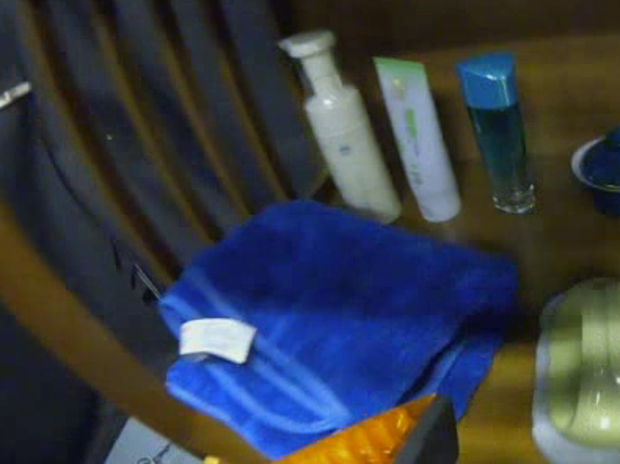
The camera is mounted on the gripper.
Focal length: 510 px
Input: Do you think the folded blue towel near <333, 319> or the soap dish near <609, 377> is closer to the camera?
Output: The nearer one is the soap dish.
